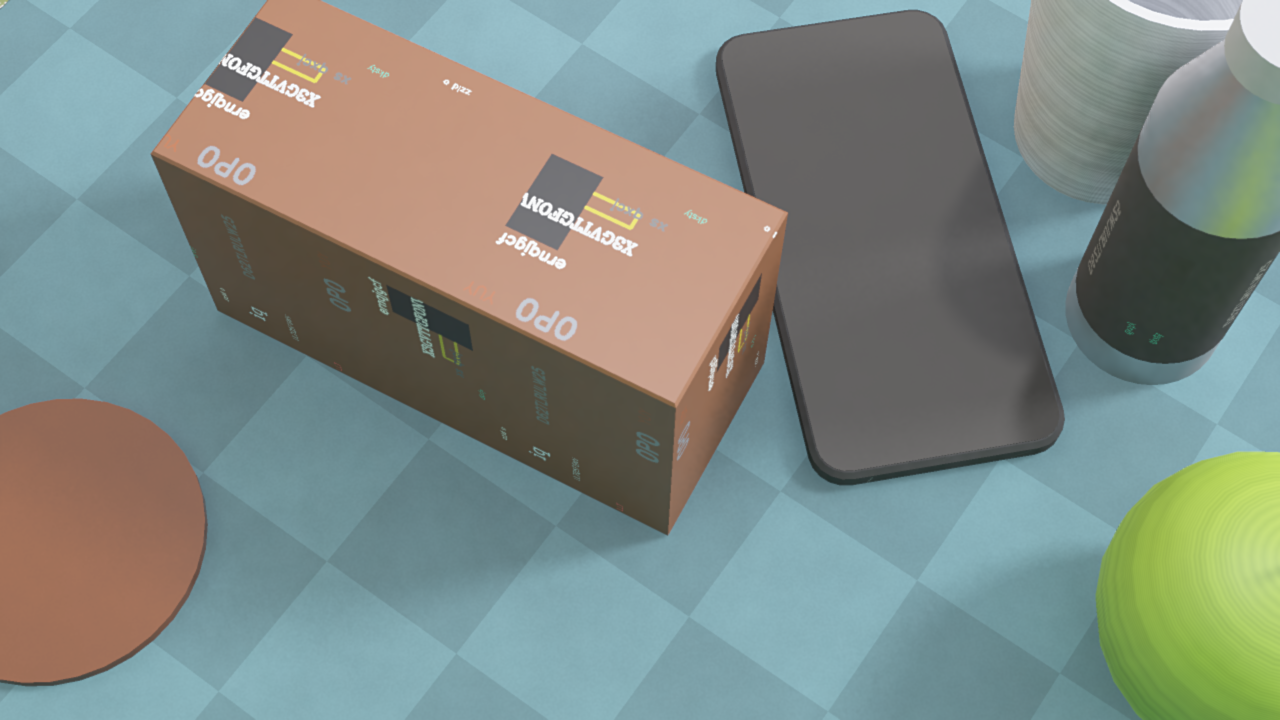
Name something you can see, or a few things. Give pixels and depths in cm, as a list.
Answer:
- box [476, 253]: 47.4 cm

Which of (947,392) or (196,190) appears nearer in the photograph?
(196,190)

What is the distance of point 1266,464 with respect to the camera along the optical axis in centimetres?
47.7

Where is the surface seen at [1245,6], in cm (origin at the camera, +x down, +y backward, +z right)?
(-8.4, -43.7, 14.3)

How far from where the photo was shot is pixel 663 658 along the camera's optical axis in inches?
20.56

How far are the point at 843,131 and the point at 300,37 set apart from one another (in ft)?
0.591

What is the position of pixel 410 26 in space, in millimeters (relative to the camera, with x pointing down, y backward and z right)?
(-111, -616, -76)

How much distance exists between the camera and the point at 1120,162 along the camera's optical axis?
560mm

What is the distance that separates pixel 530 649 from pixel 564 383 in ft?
0.290

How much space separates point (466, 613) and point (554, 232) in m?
0.120

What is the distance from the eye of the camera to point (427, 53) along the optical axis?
50.1 cm

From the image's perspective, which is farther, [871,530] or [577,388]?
[871,530]

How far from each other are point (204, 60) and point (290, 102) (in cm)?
13.0

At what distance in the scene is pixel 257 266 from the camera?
0.518 metres

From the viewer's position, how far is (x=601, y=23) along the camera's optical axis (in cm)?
61.7

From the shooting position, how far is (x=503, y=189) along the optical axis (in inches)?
18.99

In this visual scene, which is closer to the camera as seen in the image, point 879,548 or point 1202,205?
point 1202,205

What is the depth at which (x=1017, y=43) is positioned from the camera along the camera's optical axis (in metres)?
0.615
